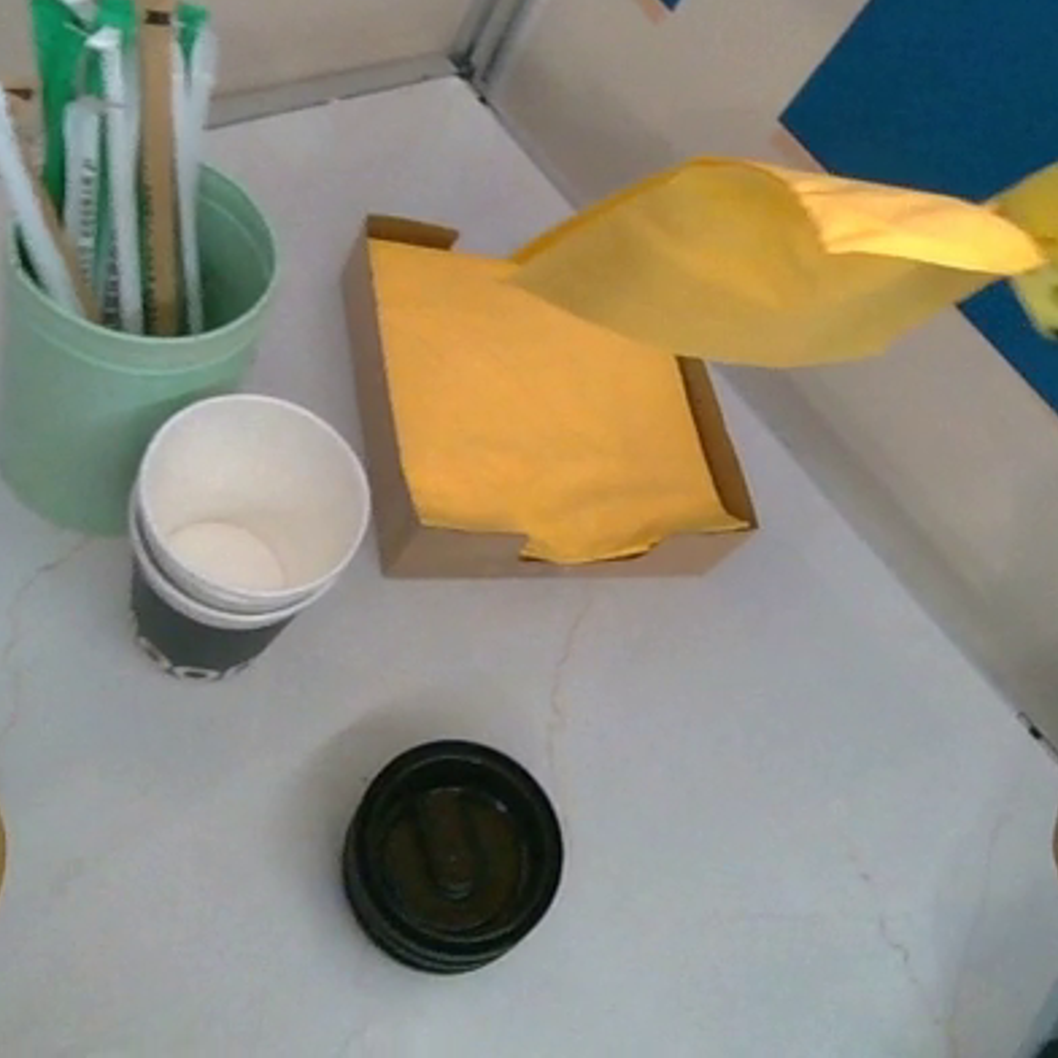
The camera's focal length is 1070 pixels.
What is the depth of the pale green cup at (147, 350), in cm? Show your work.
True size ≈ 9.5 cm
Endpoints: (7, 340), (252, 358)
Apparent size = √((252 − 7)² + (358 − 340)²) = 246 px
Depth = focal length × true size ÷ apparent size = 1070 × 9.5 ÷ 246 = 41.3 cm
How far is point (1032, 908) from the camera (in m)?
0.598
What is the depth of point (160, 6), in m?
0.393
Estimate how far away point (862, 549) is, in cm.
70.7
